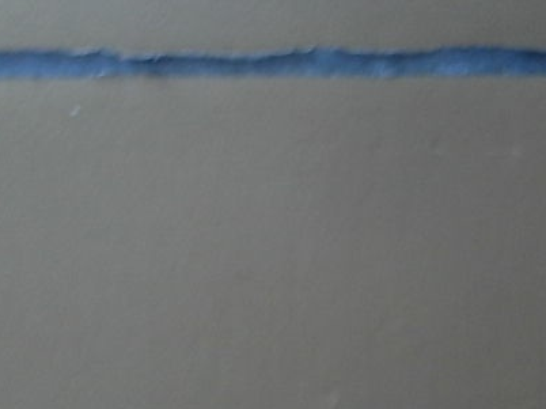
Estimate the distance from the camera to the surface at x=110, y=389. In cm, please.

24.8 cm

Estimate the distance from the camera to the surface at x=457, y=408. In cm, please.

23.7 cm

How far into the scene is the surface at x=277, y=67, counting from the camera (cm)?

23.7 cm

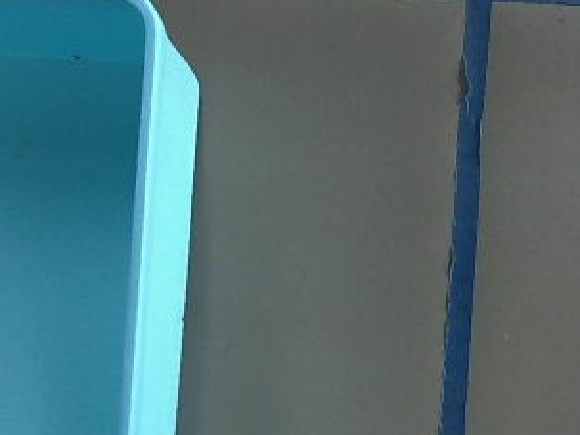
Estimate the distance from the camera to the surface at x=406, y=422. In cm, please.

36.2 cm

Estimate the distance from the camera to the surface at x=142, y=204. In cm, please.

26.3 cm

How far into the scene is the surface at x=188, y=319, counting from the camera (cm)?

37.0 cm

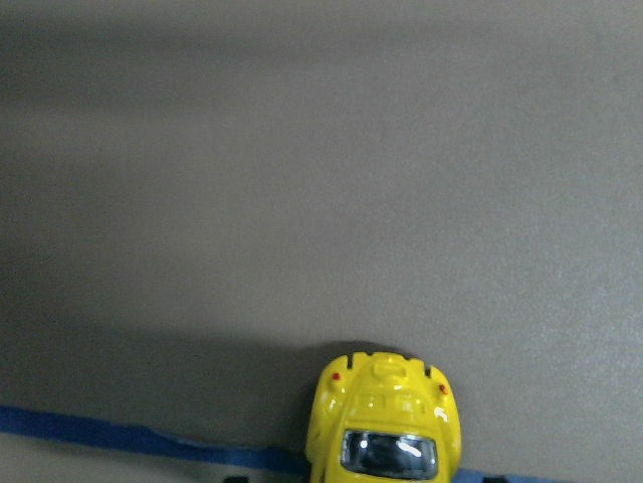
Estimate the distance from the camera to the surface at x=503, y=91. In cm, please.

15.5 cm

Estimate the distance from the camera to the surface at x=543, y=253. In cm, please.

15.7 cm

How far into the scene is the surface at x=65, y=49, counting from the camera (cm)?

16.1 cm

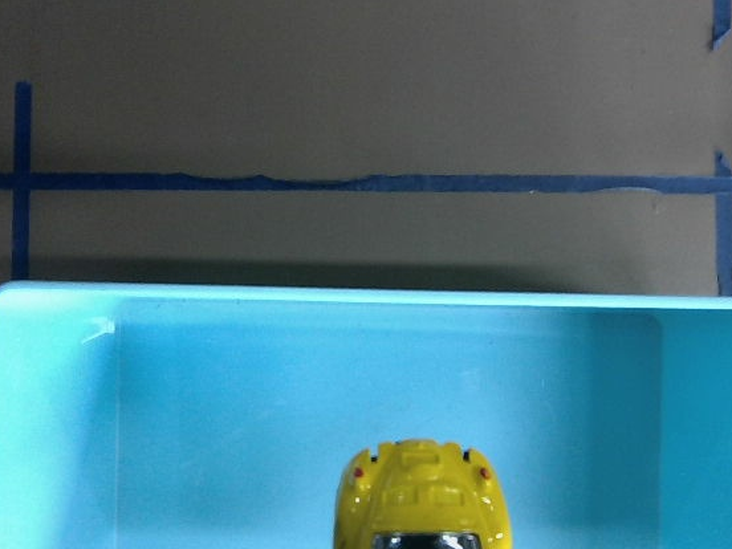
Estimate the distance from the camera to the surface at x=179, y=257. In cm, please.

35.0 cm

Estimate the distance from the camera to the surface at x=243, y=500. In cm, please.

34.5 cm

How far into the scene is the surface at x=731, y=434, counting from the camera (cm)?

27.1 cm

